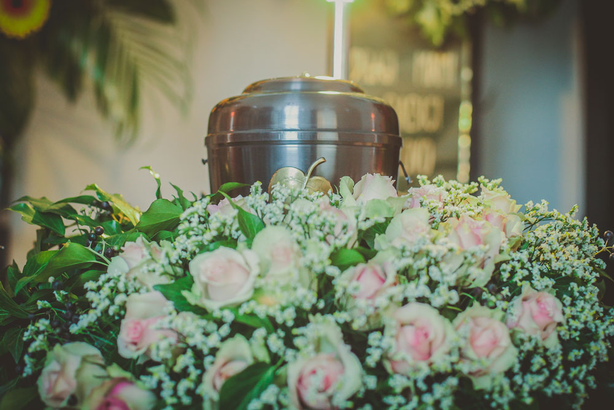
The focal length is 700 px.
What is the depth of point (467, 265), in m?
0.540
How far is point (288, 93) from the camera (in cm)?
71.3
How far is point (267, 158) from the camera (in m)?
0.712
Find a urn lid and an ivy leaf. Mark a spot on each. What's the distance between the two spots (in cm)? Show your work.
Urn lid: pixel (303, 109), depth ≈ 70.0 cm
Ivy leaf: pixel (56, 264), depth ≈ 60.6 cm
Offset across the image ≈ 25.9 cm
Depth offset = 70.0 - 60.6 = 9.4 cm
Straight-line distance = sqrt(offset across the image^2 + depth offset^2) = sqrt(25.9^2 + 9.4^2) = 27.6 cm
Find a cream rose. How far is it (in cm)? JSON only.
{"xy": [485, 344], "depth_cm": 50.1}
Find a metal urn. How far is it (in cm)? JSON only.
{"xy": [301, 132], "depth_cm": 69.8}
